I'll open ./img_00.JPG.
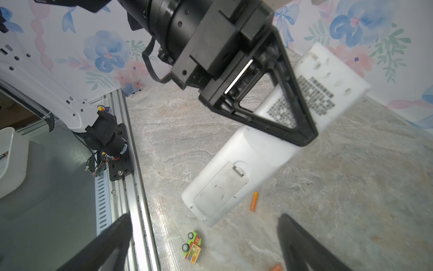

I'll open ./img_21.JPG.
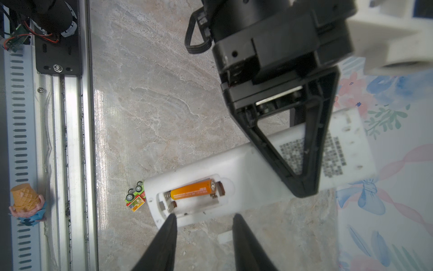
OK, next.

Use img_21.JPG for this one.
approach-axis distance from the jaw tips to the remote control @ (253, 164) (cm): 3
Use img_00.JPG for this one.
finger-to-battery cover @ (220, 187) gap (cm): 6
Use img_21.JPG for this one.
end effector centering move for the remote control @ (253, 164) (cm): right 4, then up 2
